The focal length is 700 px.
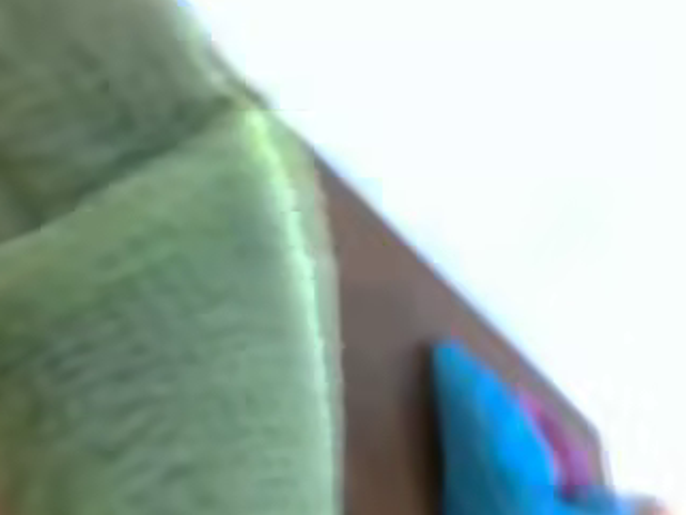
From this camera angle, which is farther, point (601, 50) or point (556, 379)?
point (556, 379)

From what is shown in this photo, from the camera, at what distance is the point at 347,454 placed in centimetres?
46.7

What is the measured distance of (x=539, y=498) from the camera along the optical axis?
0.569 meters

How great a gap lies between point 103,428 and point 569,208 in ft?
1.890

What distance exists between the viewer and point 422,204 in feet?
1.974

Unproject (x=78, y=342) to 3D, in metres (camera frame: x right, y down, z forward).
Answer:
(-0.029, 0.009, 0.072)

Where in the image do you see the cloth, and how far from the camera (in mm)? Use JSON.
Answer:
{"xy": [118, 332], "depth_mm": 74}

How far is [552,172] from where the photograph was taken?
1.878ft

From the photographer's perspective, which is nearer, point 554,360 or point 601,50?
point 601,50

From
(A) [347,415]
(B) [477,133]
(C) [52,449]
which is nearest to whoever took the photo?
(C) [52,449]

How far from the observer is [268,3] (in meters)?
0.437

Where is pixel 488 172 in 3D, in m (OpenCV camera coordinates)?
(0.112, -0.067, 0.571)

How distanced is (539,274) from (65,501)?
0.645 meters

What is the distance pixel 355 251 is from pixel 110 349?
0.484 metres

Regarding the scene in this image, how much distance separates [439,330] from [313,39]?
0.304 metres

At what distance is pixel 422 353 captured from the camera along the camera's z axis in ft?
1.998

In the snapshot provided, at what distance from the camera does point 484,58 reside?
0.481 m

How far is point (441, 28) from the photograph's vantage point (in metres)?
0.460
